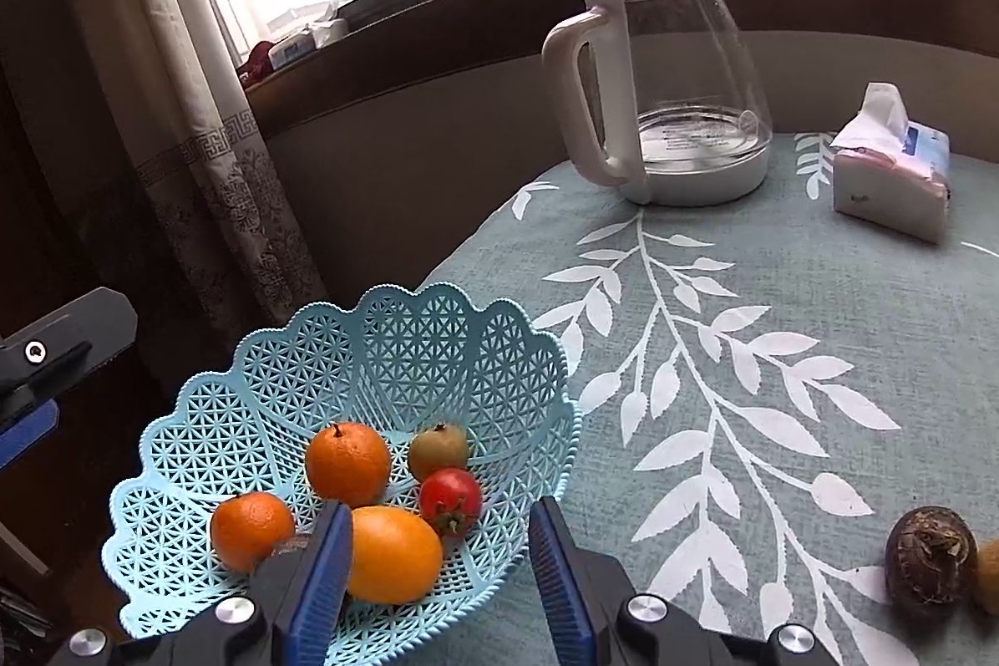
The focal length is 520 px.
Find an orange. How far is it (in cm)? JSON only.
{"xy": [396, 546], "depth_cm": 17.5}
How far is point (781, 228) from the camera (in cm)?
28.7
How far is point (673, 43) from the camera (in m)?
0.286
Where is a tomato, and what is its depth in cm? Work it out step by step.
Position in the image: (452, 494)
Edges: (428, 477), (474, 523)
Span in the image = sqrt((474 - 428)^2 + (523 - 477)^2) = 65 px
Physical span ≈ 2.6 cm
Depth = focal length * physical span / span in the image = 520 * 2.6 / 65 = 20.8 cm
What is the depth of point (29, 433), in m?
0.156
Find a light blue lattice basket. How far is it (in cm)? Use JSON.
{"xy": [401, 362], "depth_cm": 28.2}
